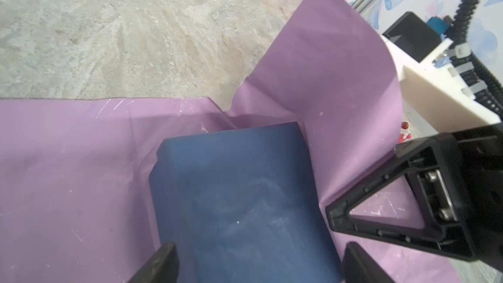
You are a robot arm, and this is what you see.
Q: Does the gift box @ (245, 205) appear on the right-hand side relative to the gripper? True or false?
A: false
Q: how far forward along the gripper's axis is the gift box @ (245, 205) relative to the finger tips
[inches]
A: 2.3 in
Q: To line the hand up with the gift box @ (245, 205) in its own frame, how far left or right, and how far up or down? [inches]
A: left 0.5 in, then down 1.5 in
